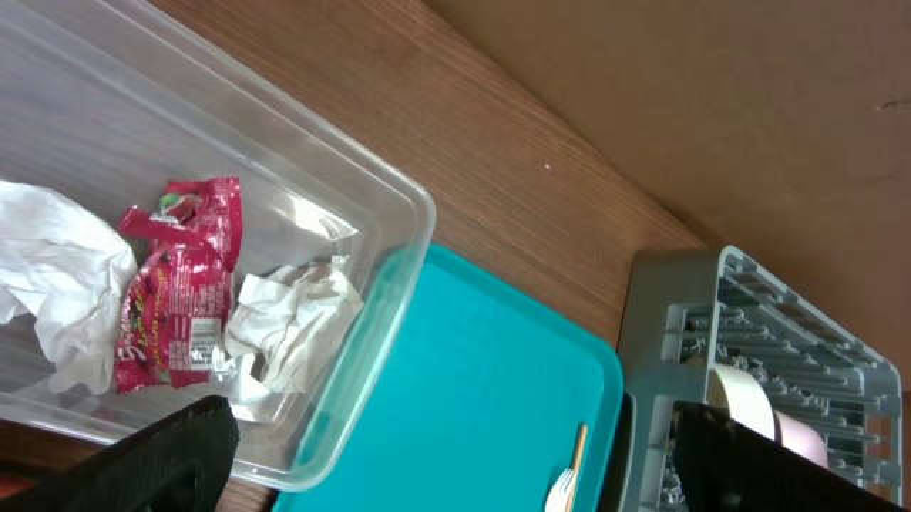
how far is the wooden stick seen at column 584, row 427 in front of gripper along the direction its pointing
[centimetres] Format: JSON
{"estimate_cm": 28}
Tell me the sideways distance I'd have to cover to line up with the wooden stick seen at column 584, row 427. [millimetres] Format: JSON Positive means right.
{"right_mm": 130}
